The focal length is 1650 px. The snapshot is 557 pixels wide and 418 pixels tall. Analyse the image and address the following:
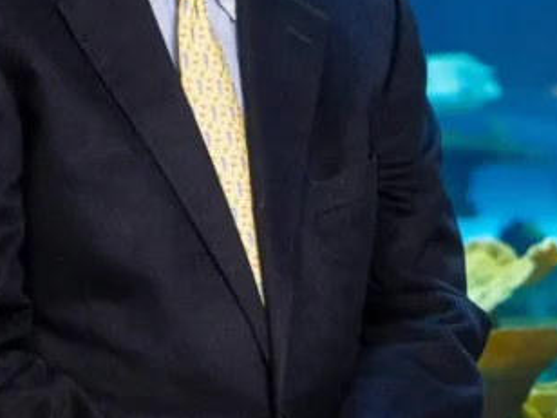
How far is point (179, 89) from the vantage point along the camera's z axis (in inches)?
64.1

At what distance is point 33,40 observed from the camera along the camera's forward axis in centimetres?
161

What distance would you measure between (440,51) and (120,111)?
8.51 feet

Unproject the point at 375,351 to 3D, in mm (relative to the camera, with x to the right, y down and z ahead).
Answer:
(103, 151, 1756)

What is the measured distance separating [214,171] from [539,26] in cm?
258

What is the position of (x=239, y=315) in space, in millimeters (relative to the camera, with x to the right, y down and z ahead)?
(-37, 103, 1624)

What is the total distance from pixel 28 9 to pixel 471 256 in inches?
98.1

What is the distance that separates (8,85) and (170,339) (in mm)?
289

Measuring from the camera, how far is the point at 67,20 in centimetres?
162

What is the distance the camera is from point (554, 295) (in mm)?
3915

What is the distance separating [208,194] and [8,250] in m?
0.20

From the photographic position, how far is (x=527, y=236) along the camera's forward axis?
3.96m

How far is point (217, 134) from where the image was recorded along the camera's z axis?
5.49 ft

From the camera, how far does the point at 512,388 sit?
383 cm

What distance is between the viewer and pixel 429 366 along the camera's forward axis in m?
1.74

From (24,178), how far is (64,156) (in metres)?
0.05

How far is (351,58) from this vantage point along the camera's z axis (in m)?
1.78

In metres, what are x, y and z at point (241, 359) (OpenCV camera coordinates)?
(-0.04, 0.15, 1.63)
